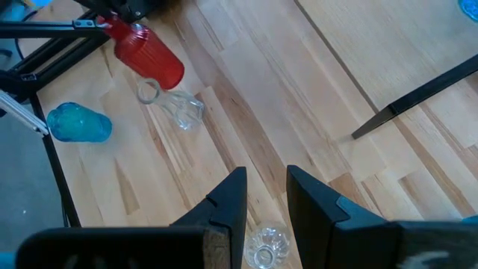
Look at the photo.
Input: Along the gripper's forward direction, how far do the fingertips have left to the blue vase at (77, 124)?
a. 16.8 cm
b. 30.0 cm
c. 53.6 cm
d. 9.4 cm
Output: b
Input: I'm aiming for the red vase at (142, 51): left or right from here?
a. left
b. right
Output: a
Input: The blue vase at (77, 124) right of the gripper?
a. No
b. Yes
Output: a
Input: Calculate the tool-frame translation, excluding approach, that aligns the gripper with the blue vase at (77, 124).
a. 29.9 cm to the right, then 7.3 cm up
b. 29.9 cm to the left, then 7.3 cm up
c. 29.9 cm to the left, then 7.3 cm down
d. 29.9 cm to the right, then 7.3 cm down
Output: c
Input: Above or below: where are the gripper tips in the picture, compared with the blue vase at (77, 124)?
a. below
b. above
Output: a
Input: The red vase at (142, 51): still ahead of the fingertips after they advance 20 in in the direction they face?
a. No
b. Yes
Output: a
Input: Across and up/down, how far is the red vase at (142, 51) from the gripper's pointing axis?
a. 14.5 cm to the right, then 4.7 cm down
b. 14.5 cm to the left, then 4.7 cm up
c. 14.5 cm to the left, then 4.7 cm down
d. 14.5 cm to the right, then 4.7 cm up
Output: b
